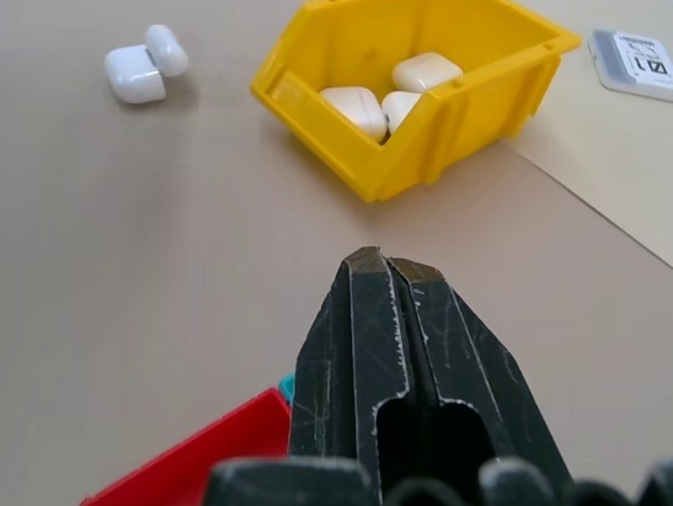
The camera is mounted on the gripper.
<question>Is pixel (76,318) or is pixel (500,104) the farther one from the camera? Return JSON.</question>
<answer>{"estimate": "pixel (500,104)"}</answer>
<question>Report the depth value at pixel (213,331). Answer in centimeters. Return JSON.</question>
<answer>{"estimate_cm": 22.5}</answer>
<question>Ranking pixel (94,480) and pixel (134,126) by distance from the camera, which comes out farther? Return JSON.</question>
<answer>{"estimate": "pixel (134,126)"}</answer>
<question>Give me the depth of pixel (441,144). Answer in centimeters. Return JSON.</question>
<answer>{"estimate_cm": 26.9}</answer>
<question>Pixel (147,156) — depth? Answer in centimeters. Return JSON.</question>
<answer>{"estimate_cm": 29.4}</answer>
